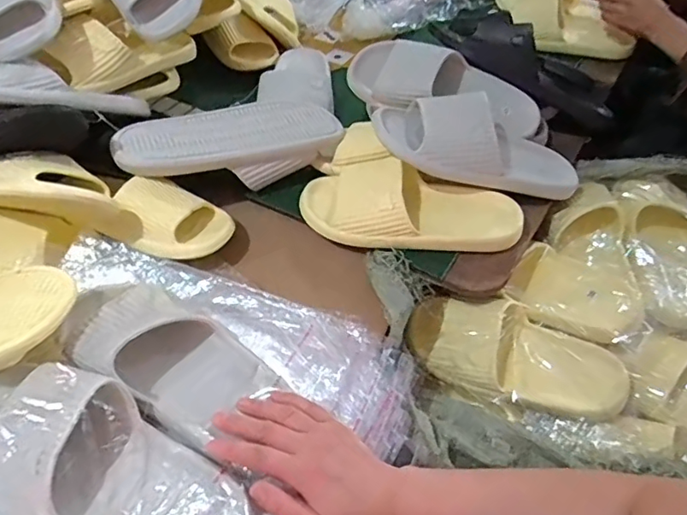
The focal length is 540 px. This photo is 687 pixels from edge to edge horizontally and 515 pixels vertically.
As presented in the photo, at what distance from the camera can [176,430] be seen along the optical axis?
490mm

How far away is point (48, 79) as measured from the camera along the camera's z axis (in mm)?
656

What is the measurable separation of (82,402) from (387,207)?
35.6 cm

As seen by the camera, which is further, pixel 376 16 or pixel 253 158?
pixel 376 16

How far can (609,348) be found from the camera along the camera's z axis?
0.591 m

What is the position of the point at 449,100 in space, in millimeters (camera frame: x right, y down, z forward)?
(131, -193, 649)

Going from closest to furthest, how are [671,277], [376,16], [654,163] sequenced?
[671,277] < [654,163] < [376,16]

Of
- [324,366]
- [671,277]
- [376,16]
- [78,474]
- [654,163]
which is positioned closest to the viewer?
[78,474]

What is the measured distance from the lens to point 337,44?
3.280 ft

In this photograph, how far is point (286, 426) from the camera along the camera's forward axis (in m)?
0.483

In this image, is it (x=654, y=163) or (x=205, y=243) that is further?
(x=654, y=163)

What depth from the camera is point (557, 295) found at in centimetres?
67.2

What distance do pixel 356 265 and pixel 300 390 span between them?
18.1 cm

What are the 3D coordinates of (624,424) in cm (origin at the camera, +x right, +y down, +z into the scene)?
(31.3, 18.6, 59.3)

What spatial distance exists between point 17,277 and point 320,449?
1.079 ft

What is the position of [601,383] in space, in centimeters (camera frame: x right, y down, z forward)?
(27.8, 13.5, 57.2)

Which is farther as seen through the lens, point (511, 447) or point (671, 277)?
point (671, 277)

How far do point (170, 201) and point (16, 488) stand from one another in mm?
324

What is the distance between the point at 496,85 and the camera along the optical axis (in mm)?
734

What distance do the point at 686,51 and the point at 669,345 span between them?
50.6 cm

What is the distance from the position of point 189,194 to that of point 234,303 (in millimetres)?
176

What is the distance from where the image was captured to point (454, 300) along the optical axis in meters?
0.665

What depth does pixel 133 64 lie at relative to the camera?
28.45 inches
